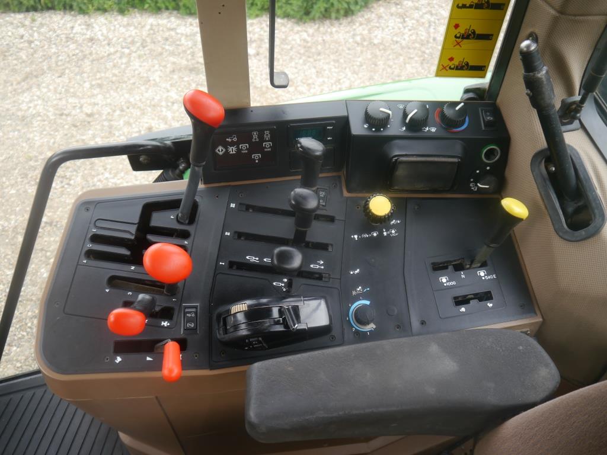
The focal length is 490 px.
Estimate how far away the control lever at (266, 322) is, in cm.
63.2
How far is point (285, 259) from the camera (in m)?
0.60
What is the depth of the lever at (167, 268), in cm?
59.1
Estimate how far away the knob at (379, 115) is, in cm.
74.7
